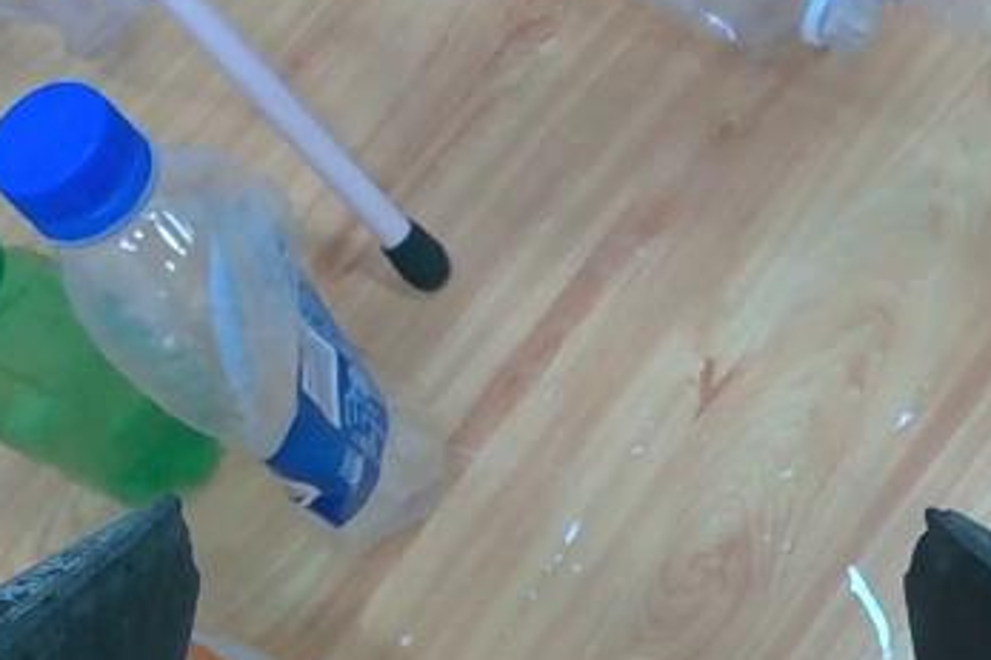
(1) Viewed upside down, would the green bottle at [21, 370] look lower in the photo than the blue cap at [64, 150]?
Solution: no
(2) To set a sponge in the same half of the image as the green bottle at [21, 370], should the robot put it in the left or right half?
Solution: left
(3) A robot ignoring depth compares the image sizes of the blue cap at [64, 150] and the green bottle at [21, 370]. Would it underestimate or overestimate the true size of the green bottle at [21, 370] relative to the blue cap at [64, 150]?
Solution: underestimate
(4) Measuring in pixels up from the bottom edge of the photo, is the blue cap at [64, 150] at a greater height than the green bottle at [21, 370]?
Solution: yes
